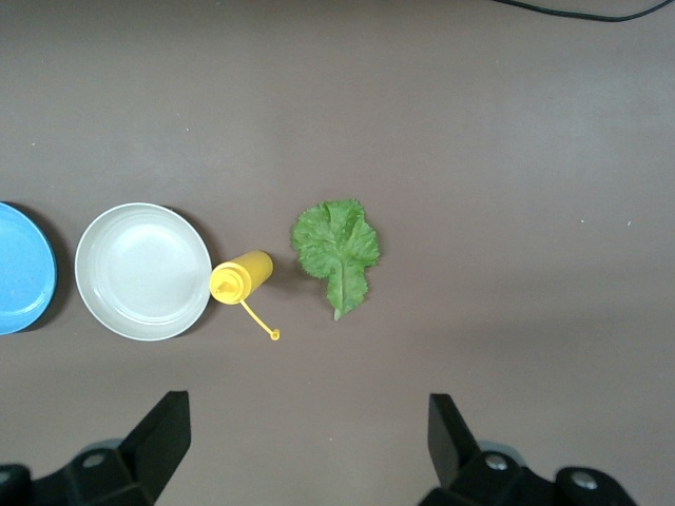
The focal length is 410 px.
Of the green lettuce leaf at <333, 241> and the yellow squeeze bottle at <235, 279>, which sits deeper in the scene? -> Between the green lettuce leaf at <333, 241> and the yellow squeeze bottle at <235, 279>, the greater distance from the camera belongs to the green lettuce leaf.
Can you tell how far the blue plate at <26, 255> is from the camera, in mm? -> The blue plate at <26, 255> is at a depth of 586 mm.
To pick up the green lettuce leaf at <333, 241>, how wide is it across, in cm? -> Width-wise, the green lettuce leaf at <333, 241> comes in at 10.7 cm.
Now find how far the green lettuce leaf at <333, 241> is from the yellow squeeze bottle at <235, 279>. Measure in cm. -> A string stretched from the yellow squeeze bottle at <235, 279> to the green lettuce leaf at <333, 241> would measure 16.8 cm.
